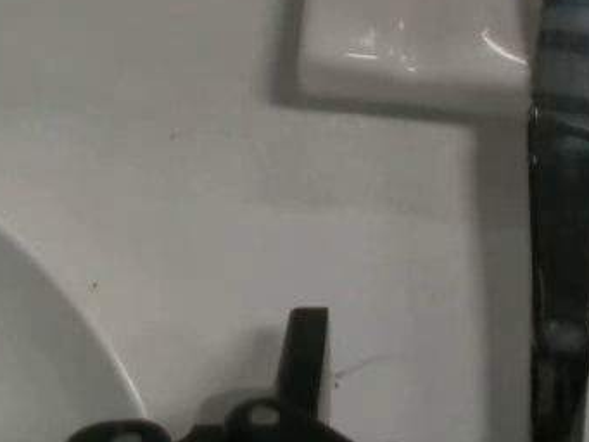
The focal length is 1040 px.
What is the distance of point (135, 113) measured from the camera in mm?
217

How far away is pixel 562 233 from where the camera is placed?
0.208 metres

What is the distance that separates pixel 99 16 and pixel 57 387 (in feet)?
0.250

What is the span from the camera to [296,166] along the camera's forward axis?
0.711 feet

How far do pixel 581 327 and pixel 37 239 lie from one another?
0.361ft

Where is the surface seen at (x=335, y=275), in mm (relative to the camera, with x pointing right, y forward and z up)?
(8, 215, -11)

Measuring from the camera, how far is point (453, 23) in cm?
20.4

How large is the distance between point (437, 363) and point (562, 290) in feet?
0.096

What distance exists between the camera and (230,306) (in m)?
0.214

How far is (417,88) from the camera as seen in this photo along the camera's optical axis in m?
0.207

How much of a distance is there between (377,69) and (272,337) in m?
0.058

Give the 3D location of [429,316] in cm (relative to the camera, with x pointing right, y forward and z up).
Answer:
(2.8, 21.4, -2.0)

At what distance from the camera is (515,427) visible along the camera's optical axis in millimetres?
212

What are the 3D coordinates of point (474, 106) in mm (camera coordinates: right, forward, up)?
(37, 213, 24)

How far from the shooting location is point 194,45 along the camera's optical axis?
21.8 cm

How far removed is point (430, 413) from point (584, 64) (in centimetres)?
7.6

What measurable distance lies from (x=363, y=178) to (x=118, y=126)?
0.169 feet

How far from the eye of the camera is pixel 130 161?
0.709 feet
